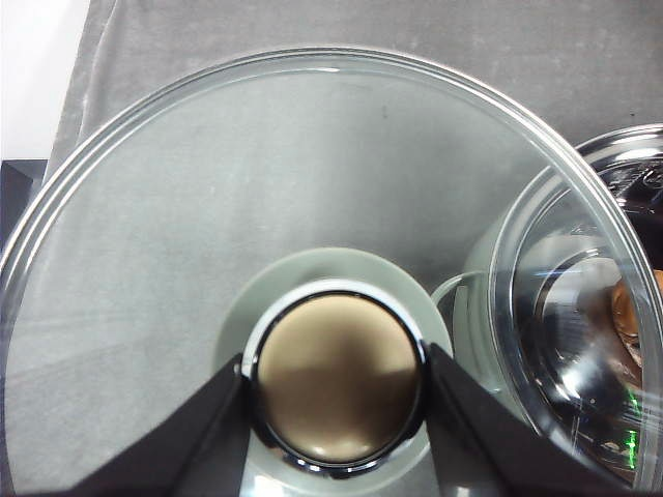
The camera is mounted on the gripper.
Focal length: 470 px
Operator: Depth estimate for the surface at (516, 443), please. Round it. Write numbers in words.
Robot: three inches
Operator: Depth estimate for the surface at (447, 478), please. Round it. Write numbers in words.
Robot: four inches
Operator: Depth estimate for the surface at (267, 123), please. Round it. Write numbers in words.
Robot: twenty inches
Operator: Depth estimate for the surface at (497, 265), please. Round it. Write numbers in words.
Robot: eleven inches
Operator: Depth estimate for the surface at (317, 308), please. Round it. Write numbers in words.
Robot: four inches
Operator: Depth estimate for the surface at (613, 223), please. Round it. Write numbers in words.
Robot: seven inches
Operator: What's the range from the camera to the surface at (170, 26)? Round it. Write numbers in words.
Robot: twenty-two inches
